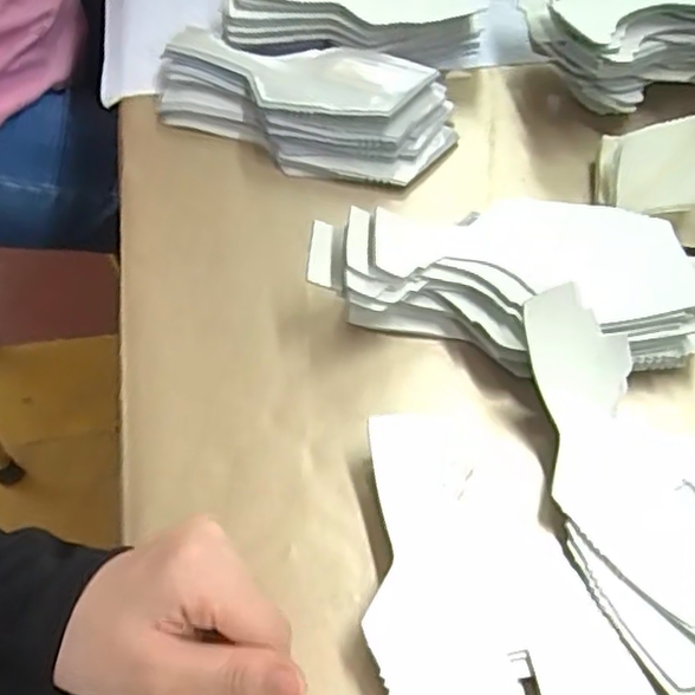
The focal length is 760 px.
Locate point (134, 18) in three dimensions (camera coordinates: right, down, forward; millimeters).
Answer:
(-169, -263, 631)

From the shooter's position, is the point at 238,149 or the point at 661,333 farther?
the point at 238,149

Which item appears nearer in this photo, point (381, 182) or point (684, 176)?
point (684, 176)

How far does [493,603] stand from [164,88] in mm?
416

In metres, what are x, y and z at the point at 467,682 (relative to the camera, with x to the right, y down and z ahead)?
(0.051, 0.143, 0.316)

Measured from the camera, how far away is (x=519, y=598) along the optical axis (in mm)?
344

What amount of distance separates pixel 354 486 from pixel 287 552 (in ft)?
0.158

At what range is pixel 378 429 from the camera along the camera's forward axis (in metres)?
0.377

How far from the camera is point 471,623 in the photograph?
33.3 centimetres

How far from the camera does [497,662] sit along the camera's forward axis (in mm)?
322

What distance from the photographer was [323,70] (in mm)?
533

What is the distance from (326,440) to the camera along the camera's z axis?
0.399 metres

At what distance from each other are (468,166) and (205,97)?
18.8 centimetres

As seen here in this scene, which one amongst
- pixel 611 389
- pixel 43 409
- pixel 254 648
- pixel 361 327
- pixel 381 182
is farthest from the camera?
pixel 43 409

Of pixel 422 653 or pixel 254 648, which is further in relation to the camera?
pixel 422 653

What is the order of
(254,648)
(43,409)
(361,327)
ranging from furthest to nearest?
(43,409), (361,327), (254,648)

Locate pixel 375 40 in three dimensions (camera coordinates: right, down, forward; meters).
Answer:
(0.021, -0.220, 0.551)

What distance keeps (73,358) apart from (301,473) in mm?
933

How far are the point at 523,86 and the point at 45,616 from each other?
472mm

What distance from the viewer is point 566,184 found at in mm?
513

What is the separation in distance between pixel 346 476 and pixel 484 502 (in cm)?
7.1

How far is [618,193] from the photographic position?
468mm

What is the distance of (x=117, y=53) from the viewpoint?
615mm
